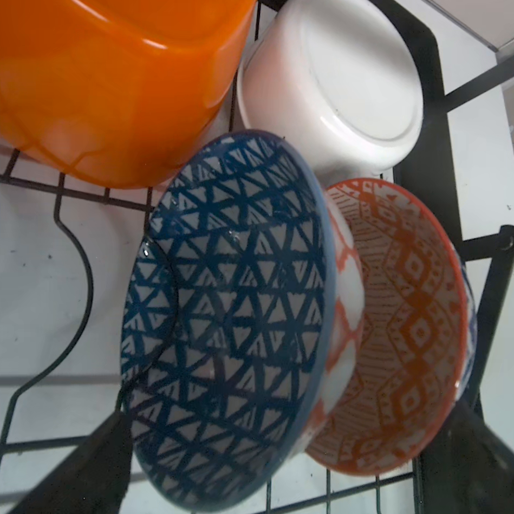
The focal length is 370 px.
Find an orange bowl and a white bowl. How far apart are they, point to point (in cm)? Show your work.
Orange bowl: pixel (90, 37), depth ~ 10.3 cm
White bowl: pixel (338, 83), depth ~ 18.8 cm
Offset in the image plane ~ 8.3 cm
Depth offset = 18.8 - 10.3 = 8.5 cm
Total distance = sqrt(offset in the image plane**2 + depth offset**2) = sqrt(8.3**2 + 8.5**2) = 11.9 cm
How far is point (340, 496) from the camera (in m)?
0.212
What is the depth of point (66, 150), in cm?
13.6
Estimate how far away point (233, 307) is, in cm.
16.4
